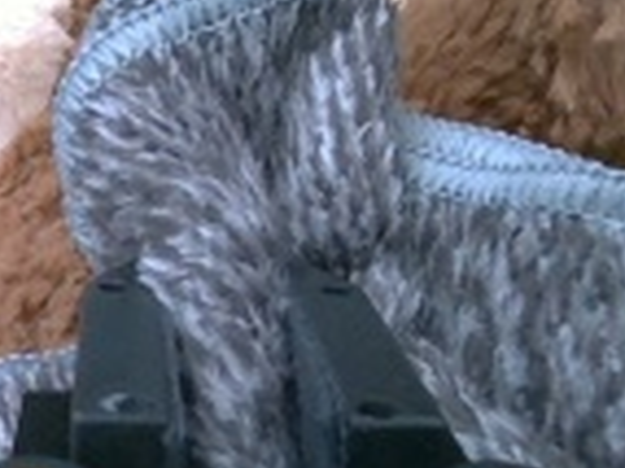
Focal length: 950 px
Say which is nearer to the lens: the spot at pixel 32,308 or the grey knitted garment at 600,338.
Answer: the grey knitted garment at 600,338
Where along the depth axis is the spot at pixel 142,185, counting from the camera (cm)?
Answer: 10.5 cm
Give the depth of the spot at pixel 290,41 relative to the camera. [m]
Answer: 0.118 m
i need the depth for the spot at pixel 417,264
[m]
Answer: 0.122 m
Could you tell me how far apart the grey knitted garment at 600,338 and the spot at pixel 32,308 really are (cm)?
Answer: 8.1 cm
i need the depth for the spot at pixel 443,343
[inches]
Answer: 4.7 in
